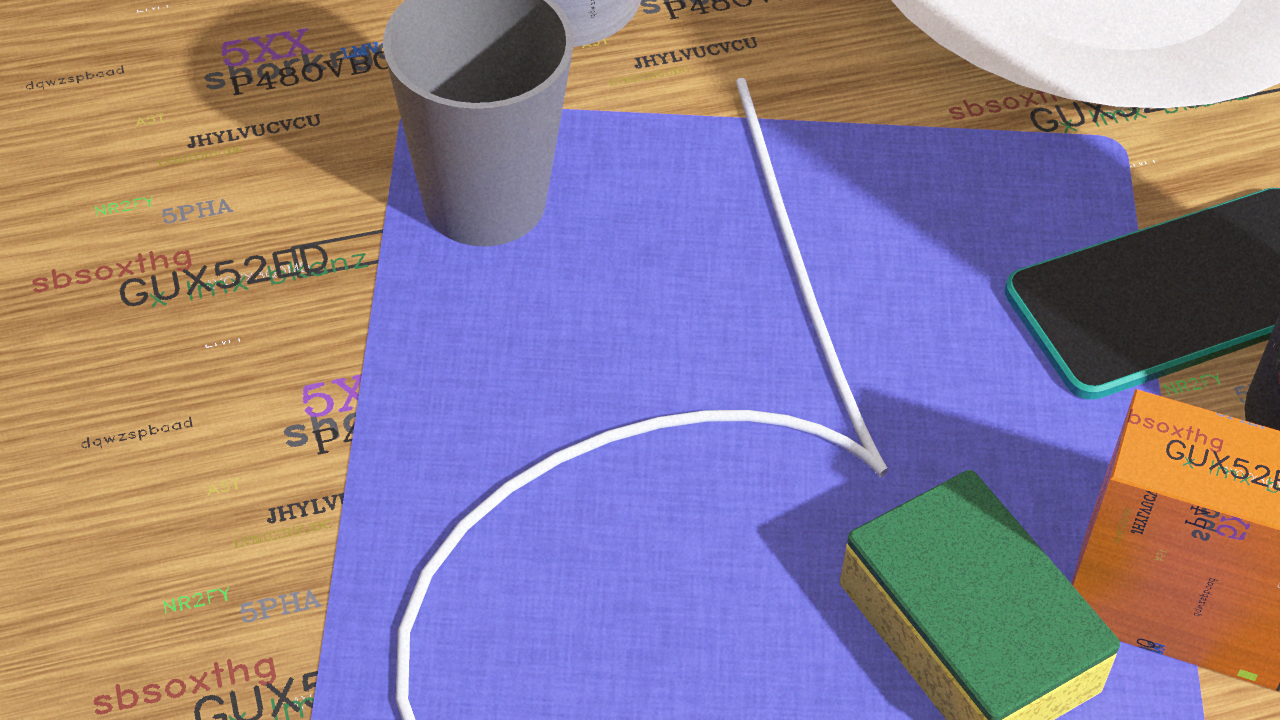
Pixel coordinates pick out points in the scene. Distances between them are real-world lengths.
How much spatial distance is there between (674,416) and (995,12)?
0.911ft

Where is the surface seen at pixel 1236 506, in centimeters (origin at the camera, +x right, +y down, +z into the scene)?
(19.9, 4.9, 73.1)

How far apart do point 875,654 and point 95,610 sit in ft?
0.940

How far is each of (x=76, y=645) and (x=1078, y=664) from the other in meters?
0.359

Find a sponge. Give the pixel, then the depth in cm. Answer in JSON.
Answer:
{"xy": [976, 607], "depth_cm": 77.4}

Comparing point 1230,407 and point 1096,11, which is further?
point 1096,11

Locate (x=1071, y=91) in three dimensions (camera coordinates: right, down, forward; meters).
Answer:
(0.189, -0.118, 0.959)

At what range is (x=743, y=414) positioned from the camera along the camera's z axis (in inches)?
33.91

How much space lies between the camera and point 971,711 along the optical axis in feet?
2.498

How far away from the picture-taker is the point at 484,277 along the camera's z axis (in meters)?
0.906

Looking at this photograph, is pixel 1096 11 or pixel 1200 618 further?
pixel 1096 11

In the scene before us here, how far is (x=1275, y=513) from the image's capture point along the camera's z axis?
73.0 centimetres

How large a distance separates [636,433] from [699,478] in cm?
3.1

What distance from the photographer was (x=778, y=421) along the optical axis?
861mm

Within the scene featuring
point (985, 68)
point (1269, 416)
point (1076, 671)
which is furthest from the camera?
point (985, 68)

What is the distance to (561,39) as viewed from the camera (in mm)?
870

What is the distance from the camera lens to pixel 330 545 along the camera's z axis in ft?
2.703

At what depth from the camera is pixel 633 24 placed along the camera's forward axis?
1003 mm
